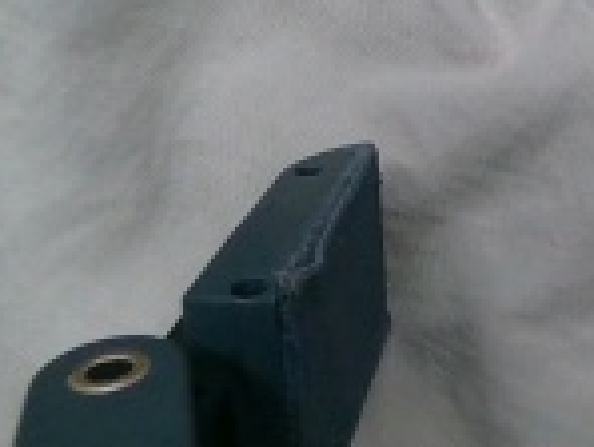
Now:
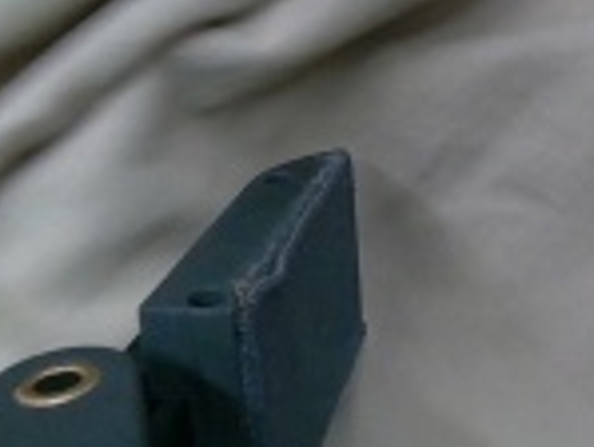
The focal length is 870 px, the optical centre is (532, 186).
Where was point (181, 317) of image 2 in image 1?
on the gripper
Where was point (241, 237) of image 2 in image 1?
on the gripper
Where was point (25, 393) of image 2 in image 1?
on the gripper
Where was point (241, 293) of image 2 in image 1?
on the gripper
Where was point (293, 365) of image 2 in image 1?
on the gripper
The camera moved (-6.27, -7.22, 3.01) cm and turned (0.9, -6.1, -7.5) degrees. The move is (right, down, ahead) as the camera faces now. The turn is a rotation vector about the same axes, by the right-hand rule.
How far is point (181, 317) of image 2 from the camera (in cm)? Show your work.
In image 1: it moves with the camera, so can't triangulate
Depth by eye ≈ 6.6 cm
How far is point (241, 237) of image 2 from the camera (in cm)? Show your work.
In image 1: it moves with the camera, so can't triangulate
Depth by eye ≈ 7.7 cm
